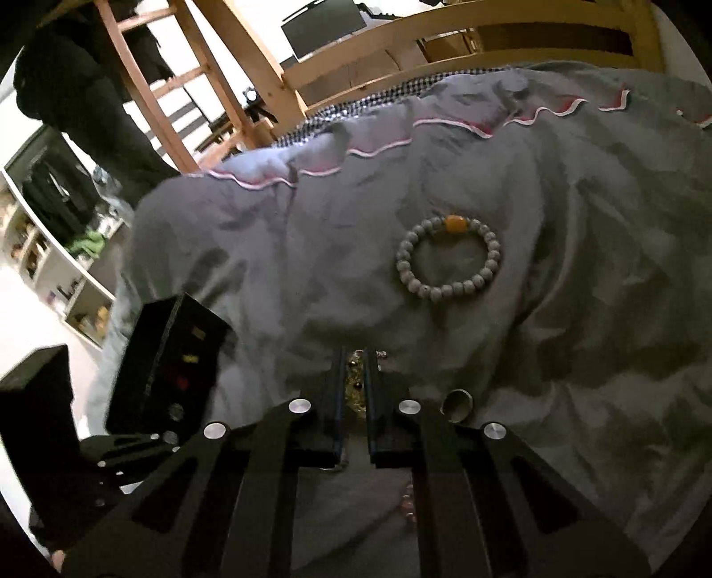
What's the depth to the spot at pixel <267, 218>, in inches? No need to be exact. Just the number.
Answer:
13
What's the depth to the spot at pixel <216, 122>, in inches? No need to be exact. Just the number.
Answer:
59
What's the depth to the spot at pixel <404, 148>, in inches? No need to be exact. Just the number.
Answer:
10
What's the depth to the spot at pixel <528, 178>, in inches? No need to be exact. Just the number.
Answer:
7
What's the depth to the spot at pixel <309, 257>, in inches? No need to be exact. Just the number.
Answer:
9
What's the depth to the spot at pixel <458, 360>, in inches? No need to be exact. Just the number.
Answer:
6
